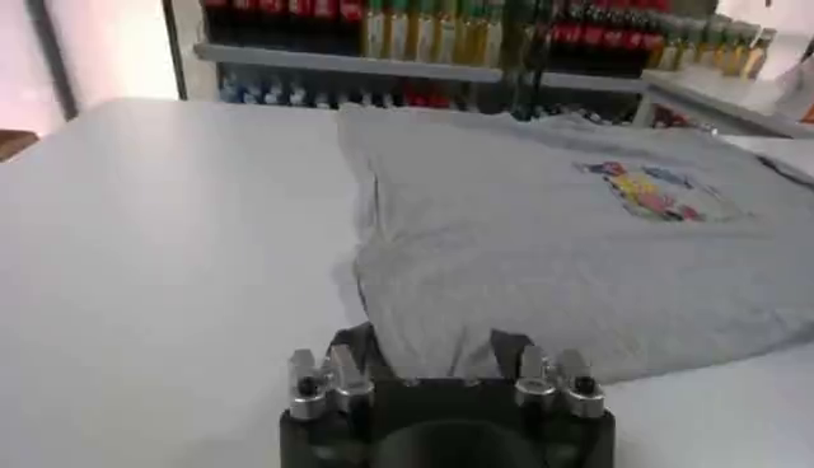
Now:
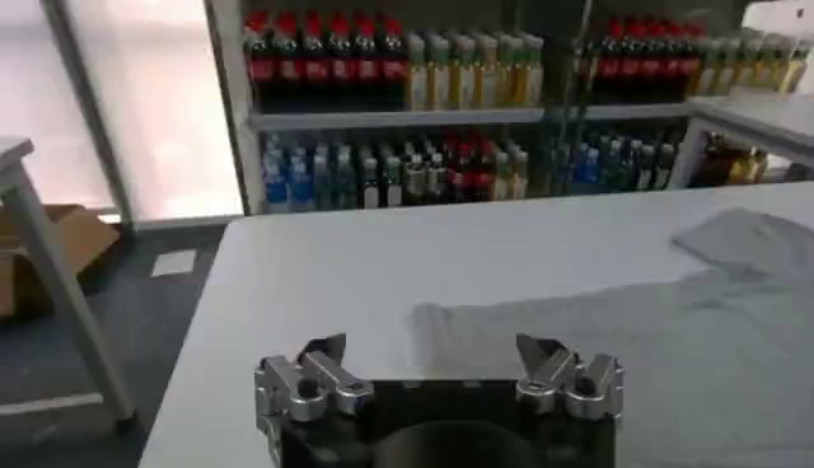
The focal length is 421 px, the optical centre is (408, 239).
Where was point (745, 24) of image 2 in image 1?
[719, 11]
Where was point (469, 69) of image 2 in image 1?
[428, 19]
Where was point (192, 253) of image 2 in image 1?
hidden
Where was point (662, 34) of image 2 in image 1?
[627, 7]
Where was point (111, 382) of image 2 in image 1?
hidden
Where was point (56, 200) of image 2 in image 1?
out of view
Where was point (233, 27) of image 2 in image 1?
out of view
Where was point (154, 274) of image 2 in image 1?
hidden
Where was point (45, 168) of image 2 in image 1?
out of view
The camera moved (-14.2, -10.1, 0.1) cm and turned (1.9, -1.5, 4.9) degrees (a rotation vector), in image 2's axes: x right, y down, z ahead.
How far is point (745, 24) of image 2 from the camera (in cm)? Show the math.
Match in image 1: (719, 11)
Lens distortion: small
With the camera's turn undone = (719, 11) rotated by (-1.9, 1.5, -4.9) degrees = (710, -1)
Parallax in x = 710 - 745 = -35 px
Pixels from centre = 710 - 408 = 302 px
Depth = (focal length * move right - pixels from centre * move ahead) / parallax = (421 * (-14.2) - 302 * 0.1) / (-35) = (-5978.2 - 30.2) / (-35) = -6008.4 / (-35) = 171.7 cm
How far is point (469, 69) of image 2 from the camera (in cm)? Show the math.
Match in image 1: (428, 19)
Lens distortion: small
With the camera's turn undone = (428, 19) rotated by (-1.9, 1.5, -4.9) degrees = (421, 35)
Parallax in x = 421 - 469 = -48 px
Pixels from centre = 421 - 408 = 13 px
Depth = (focal length * move right - pixels from centre * move ahead) / parallax = (421 * (-14.2) - 13 * 0.1) / (-48) = (-5978.2 - 1.3) / (-48) = -5979.5 / (-48) = 124.6 cm
